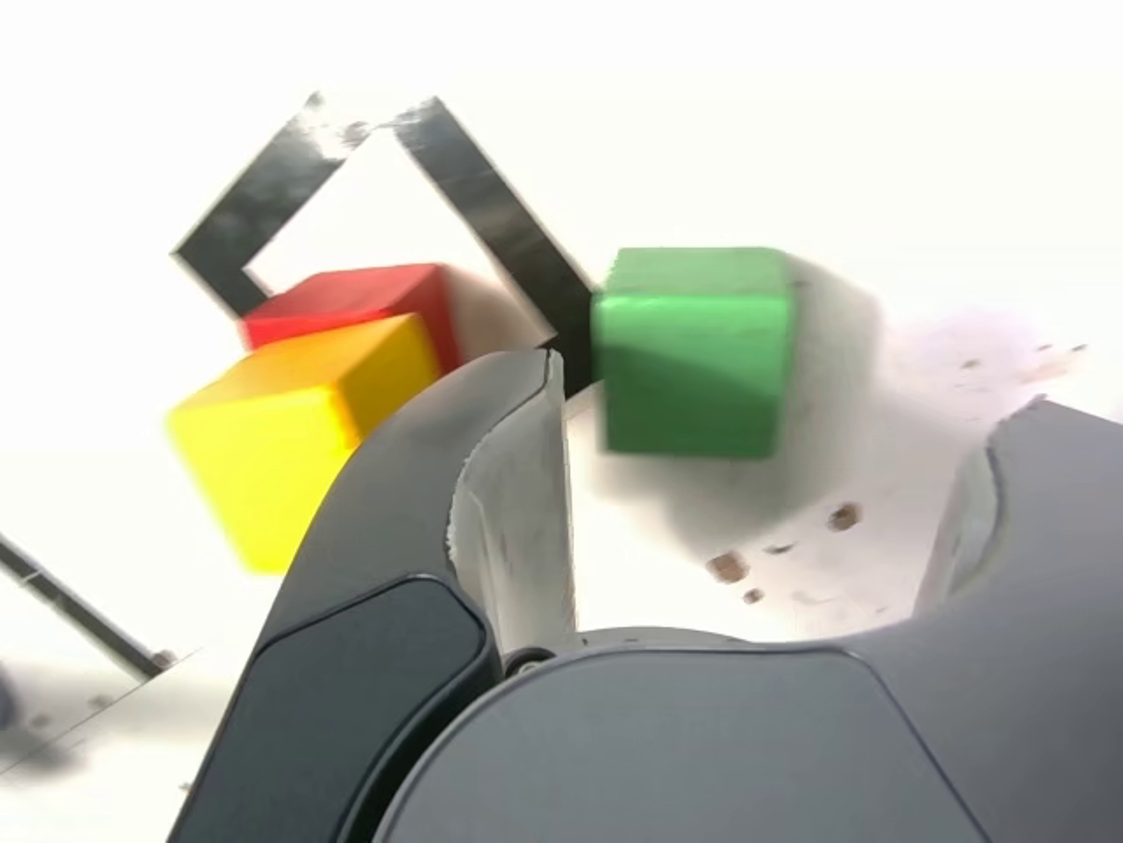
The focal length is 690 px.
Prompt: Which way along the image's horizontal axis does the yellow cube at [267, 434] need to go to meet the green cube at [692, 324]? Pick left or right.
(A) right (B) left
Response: A

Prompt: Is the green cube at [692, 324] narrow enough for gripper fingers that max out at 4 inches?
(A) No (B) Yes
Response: B

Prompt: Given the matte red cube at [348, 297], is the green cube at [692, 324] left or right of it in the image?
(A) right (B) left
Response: A

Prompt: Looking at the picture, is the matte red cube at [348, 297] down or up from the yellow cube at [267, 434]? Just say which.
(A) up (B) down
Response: A

